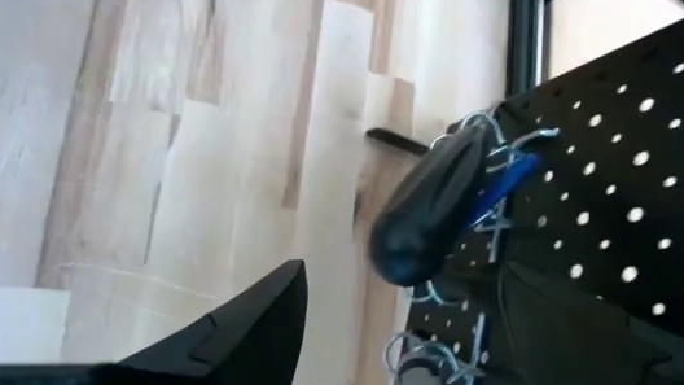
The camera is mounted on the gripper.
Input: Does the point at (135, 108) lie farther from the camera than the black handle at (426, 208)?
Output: yes
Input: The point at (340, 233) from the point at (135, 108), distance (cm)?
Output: 16.3 centimeters
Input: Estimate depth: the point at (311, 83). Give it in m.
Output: 0.328 meters
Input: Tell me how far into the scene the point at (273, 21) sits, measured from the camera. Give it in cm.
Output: 32.4 centimeters
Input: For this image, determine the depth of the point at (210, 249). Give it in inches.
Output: 11.3 inches
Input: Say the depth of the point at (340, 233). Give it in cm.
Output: 31.9 centimeters
